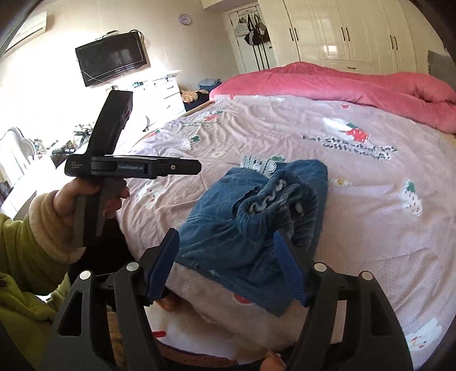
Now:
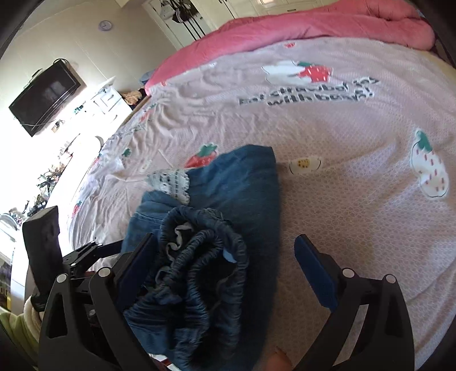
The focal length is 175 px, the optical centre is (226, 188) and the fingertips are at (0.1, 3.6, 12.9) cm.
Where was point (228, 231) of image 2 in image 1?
[311, 188]
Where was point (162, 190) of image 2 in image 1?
[252, 168]
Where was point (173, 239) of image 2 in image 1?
[276, 184]
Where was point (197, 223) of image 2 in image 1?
[292, 181]
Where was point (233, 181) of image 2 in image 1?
[305, 174]
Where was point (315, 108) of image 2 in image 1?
[352, 156]
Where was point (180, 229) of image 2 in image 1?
[281, 181]
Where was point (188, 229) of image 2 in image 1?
[284, 183]
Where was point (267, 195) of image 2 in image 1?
[322, 187]
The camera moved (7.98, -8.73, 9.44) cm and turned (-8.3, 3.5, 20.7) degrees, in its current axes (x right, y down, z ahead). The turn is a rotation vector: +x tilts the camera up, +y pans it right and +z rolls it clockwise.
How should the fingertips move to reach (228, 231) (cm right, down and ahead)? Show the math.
Same point in image 1: (311, 188)
Lens distortion: small
With the camera's turn undone = (311, 188) rotated by (8.3, -3.5, -20.7) degrees = (290, 135)
Shift in y = 135 − 231 = -96 px
Pixels from centre = 135 − 188 = -53 px
Depth = (focal length × move down − pixels from centre × move ahead) / shift = (175 × (-8.73) − (-53) × 9.44) / (-96) = (-1527.75 − (-500.32)) / (-96) = -1027.43 / (-96) = 10.7 cm
Right of the camera = (x − centre x) × depth / focal length = (228 − 226) × 10.7 / 175 = 0.1 cm
Down from the camera = (y − centre y) × depth / focal length = (231 − 188) × 10.7 / 175 = 2.6 cm
From the fingertips = (right, down, depth) − fingertips = (0.1, 2.6, 10.7) − (0.1, 3.6, 12.9) = (0.0, -1.0, -2.2) cm
Between the fingers? maybe
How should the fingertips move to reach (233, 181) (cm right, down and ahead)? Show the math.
Same point in image 1: (305, 174)
Lens distortion: too large to triangulate
Depth by eye ≈ 15.0 cm
Right of the camera = (x − centre x) × depth / focal length = (233 − 226) × 15.0 / 175 = 0.6 cm
Down from the camera = (y − centre y) × depth / focal length = (181 − 188) × 15.0 / 175 = -0.6 cm
From the fingertips = (right, down, depth) − fingertips = (0.6, -0.6, 15.0) − (0.1, 3.6, 12.9) = (0.5, -4.2, 2.1) cm
Between the fingers? no
